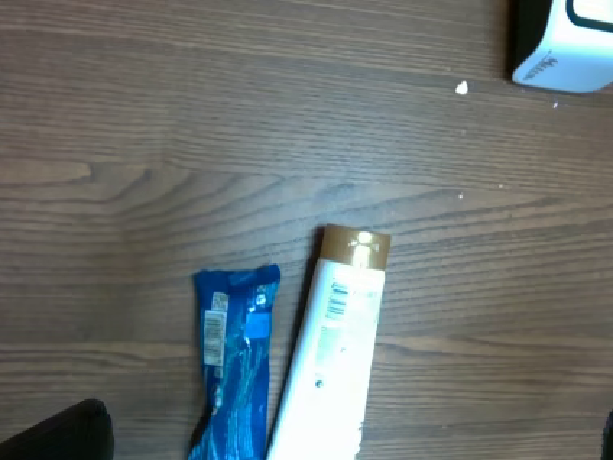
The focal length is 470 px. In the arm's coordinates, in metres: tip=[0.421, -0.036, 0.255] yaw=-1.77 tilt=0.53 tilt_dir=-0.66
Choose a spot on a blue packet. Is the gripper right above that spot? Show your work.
Blue packet: pixel (236, 294)
Spot straight below the gripper: (265, 314)
Offset right in the picture ≈ -0.019 m
Offset up in the picture ≈ 0.014 m
Picture right, in the arm's axes = (cos(yaw), sin(yaw)) = (cos(-1.77), sin(-1.77)) = (-0.198, -0.980)
Picture up, in the arm's axes = (-sin(yaw), cos(yaw)) = (0.980, -0.198)
Move = offset right * picture right + offset up * picture up = -0.019 * (-0.198, -0.980) + 0.014 * (0.980, -0.198) = (0.017, 0.016) m
Goal = tip + move = (0.421, -0.036) + (0.017, 0.016) = (0.438, -0.020) m
Distance to move = sqrt(0.017^2 + 0.016^2) = 0.023 m
Lined up (within 0.02 m)? 0.023 >= 0.02, so no
